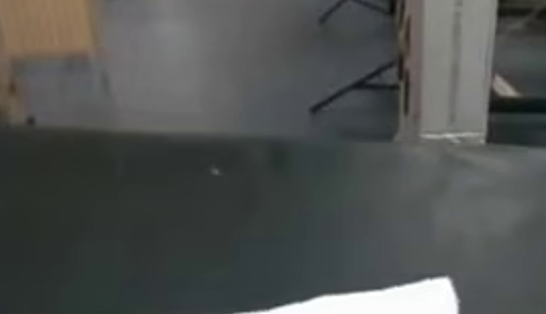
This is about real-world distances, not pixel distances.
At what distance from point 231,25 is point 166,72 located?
0.596 m

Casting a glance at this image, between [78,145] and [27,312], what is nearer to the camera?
[27,312]

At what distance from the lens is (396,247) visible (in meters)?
0.291

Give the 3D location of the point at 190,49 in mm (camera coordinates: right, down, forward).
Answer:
(-335, -442, 2976)

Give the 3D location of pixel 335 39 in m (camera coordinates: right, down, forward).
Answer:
(0.281, -0.506, 2.999)

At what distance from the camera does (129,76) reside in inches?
108.02

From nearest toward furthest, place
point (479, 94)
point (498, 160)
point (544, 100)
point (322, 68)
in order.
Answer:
point (498, 160), point (479, 94), point (544, 100), point (322, 68)

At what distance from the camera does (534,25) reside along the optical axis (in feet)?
9.689

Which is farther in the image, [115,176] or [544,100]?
[544,100]

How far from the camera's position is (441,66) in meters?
1.058

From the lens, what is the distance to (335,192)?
0.333 m

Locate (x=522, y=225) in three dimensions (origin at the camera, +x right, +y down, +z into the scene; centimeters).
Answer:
(11.7, 3.1, 30.0)

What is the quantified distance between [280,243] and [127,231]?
0.233 ft

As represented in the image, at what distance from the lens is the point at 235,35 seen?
3.112 metres

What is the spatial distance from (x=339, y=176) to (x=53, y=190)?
14.2 centimetres

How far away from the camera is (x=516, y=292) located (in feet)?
0.849

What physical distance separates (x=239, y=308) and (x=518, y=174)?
0.168 metres

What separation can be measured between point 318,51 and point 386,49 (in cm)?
28.3

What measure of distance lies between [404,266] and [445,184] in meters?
0.072

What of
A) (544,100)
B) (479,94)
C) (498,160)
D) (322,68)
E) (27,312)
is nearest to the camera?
(27,312)

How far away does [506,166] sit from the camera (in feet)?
1.135

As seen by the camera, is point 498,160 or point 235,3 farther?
point 235,3

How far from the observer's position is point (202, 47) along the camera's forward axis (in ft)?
9.828
